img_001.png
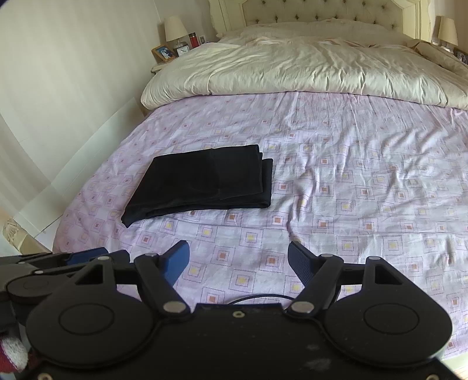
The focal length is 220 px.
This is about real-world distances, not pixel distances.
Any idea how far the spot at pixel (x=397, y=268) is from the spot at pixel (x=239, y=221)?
30.7 cm.

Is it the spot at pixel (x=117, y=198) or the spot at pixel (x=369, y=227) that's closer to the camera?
The spot at pixel (x=369, y=227).

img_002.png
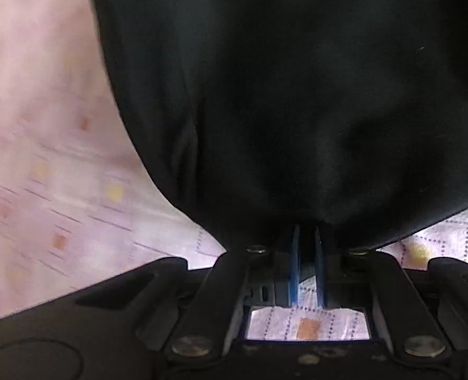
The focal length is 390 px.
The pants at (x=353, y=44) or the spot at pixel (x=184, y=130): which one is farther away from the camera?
The spot at pixel (x=184, y=130).

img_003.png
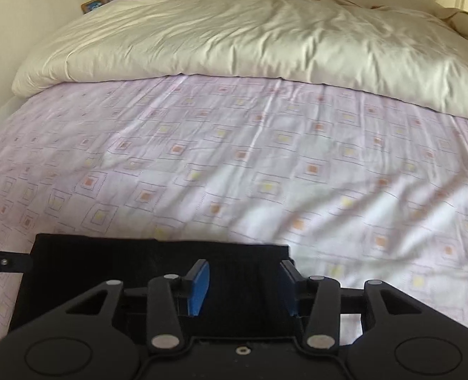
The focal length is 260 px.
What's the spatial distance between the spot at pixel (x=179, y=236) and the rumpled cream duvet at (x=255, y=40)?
35.7 cm.

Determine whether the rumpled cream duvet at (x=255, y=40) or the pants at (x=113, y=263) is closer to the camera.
The pants.

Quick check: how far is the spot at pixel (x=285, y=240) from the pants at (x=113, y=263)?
16.8 cm.

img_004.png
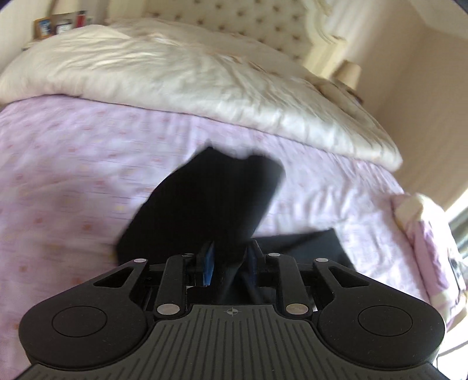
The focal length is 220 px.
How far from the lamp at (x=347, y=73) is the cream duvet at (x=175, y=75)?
189.0 cm.

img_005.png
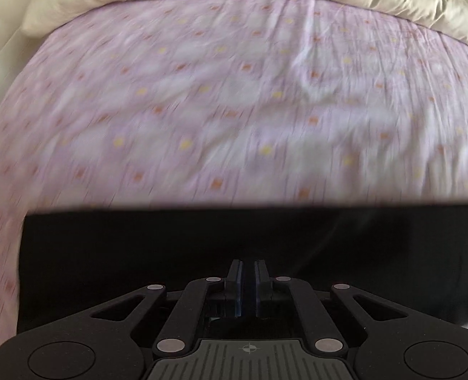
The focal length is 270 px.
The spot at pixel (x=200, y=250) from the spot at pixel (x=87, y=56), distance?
37.8 cm.

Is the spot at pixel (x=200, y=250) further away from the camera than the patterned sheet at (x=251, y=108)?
No.

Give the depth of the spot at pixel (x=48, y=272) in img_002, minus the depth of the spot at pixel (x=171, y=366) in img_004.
21.5 cm.

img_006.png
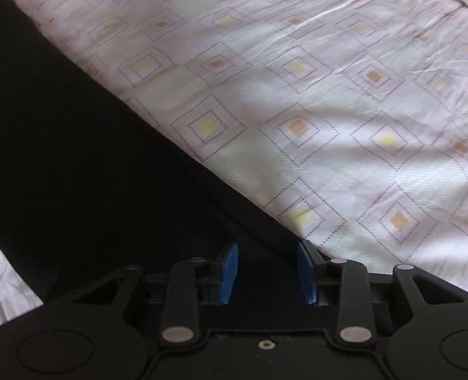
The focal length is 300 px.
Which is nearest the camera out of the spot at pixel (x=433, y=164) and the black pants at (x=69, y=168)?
The spot at pixel (x=433, y=164).

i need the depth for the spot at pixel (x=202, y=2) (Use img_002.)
20.1 cm.

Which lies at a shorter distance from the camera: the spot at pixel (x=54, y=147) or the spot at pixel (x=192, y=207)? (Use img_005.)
The spot at pixel (x=192, y=207).

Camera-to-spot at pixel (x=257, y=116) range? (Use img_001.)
65.2 cm.

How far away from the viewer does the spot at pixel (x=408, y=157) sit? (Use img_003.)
30.3 cm.

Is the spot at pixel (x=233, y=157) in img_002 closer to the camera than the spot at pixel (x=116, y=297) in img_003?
No.

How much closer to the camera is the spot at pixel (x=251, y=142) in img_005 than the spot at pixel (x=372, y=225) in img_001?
7.9 cm.

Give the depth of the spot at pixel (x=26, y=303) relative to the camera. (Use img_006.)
17.6 cm.

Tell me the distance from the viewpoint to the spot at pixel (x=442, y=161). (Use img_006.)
16.8 cm.

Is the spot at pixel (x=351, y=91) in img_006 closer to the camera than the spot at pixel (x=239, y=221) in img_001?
Yes.

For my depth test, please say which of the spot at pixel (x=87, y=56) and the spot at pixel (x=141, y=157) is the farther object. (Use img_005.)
The spot at pixel (x=87, y=56).

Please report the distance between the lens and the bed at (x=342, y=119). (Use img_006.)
19.0 cm.

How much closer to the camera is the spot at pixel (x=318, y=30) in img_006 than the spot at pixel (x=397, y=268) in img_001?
5.5 cm.

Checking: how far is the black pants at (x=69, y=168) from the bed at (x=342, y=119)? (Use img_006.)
20.1 cm.

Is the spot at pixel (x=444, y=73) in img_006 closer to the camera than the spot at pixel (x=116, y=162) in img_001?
Yes.

